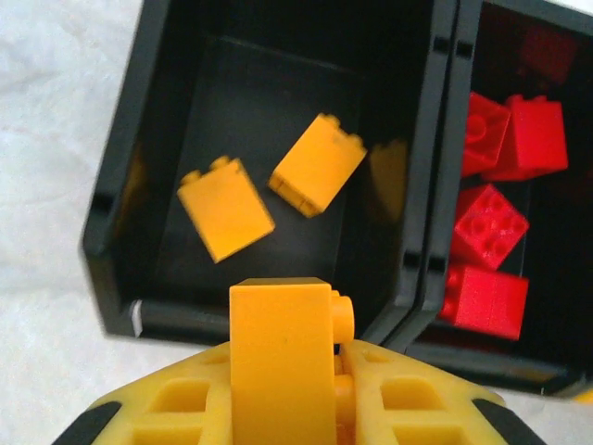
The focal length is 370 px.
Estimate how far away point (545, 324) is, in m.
0.204
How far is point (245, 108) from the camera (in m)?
0.209
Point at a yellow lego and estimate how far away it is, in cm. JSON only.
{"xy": [326, 155], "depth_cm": 18.1}
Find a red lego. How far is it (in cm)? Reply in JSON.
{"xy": [488, 227], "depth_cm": 18.4}
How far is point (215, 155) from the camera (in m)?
0.204
